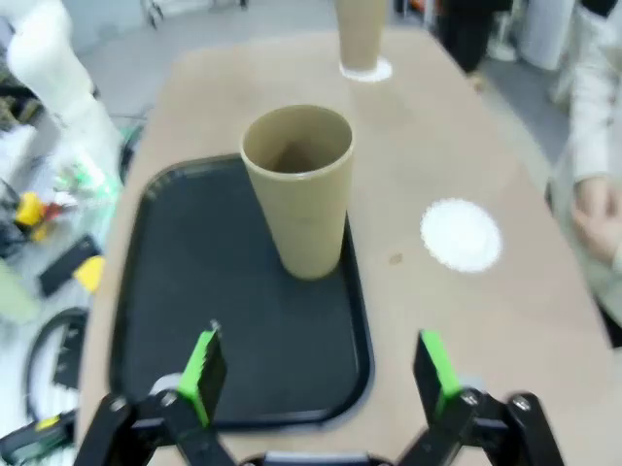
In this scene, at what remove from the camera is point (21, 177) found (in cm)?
74.0

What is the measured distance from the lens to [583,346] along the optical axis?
0.297 m

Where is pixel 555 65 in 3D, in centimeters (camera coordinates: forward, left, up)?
(209.7, -194.3, 144.9)

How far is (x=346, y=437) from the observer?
275 millimetres

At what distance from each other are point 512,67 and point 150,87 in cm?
277.0

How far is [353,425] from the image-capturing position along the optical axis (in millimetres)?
281

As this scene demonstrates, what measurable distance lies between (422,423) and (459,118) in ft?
1.463

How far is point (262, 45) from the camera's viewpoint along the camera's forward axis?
2.219ft

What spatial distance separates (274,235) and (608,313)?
0.540 m

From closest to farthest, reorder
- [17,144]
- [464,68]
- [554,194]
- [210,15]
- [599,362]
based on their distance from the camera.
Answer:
[599,362] → [554,194] → [17,144] → [464,68] → [210,15]

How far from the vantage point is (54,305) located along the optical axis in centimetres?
52.1

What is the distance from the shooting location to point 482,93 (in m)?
1.970

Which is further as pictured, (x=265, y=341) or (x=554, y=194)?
(x=554, y=194)

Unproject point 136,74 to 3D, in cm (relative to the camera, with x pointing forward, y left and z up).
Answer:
(242.8, 146.9, 141.8)

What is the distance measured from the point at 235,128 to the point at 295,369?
37.1 centimetres

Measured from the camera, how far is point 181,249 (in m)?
0.393

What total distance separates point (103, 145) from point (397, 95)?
1.902ft

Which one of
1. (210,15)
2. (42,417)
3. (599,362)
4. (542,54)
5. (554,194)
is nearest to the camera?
(599,362)

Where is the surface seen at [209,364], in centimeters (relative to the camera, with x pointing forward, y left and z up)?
(11.7, 3.7, -4.2)

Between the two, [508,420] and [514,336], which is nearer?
[508,420]

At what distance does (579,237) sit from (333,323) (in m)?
0.382

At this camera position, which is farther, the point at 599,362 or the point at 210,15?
the point at 210,15

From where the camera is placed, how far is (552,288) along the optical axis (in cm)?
33.9
